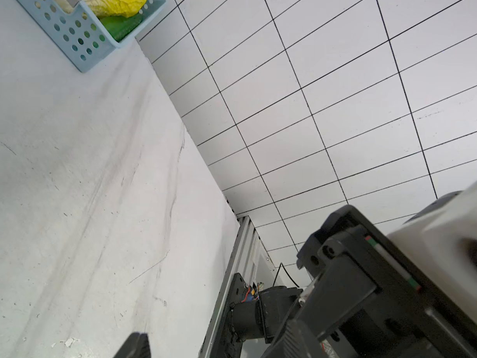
* **lateral correction for the organizer at pixel (77, 31):** Left
* **the organizer at pixel (77, 31) offset from the jaw tips along pointing direction:** 13.5 inches
